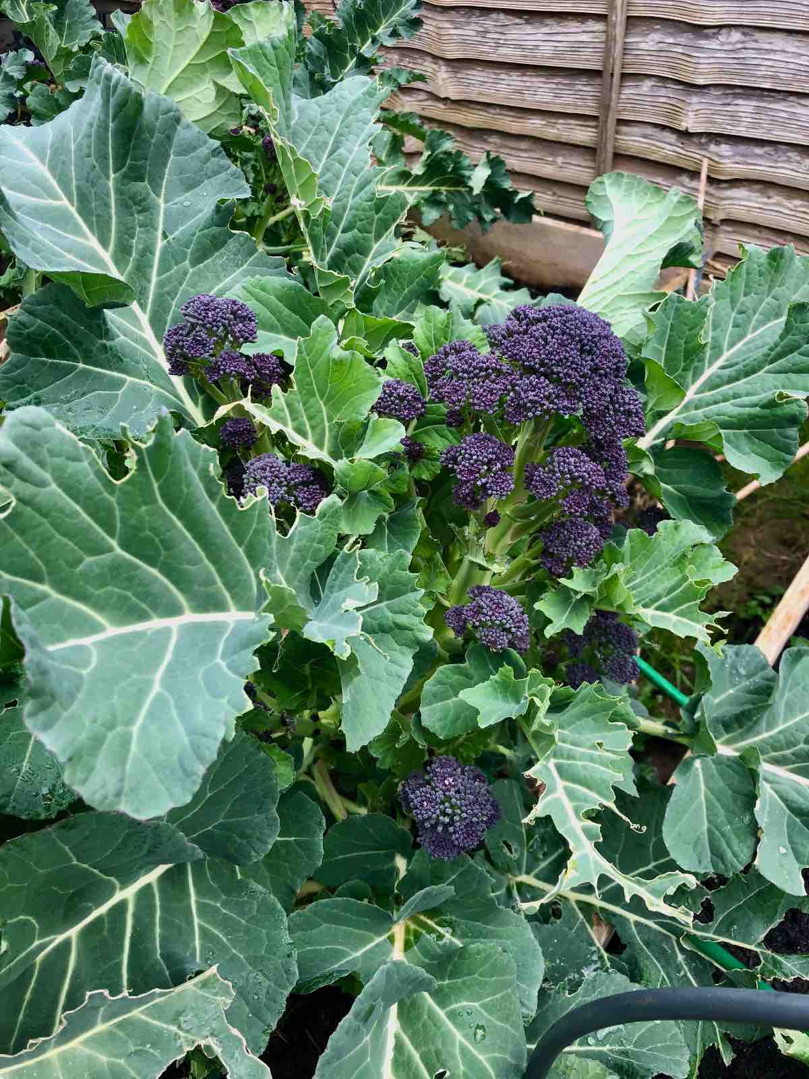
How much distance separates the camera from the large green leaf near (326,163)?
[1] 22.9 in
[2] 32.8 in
[2]
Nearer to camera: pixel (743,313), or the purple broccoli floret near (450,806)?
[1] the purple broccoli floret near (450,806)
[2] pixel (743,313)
[1]
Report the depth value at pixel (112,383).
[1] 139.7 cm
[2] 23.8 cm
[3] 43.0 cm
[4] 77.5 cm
[4]
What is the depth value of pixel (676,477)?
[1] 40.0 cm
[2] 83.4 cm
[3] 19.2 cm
[2]
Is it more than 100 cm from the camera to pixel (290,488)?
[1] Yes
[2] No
[2]
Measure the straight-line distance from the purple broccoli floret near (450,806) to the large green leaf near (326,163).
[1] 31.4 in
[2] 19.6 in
[2]
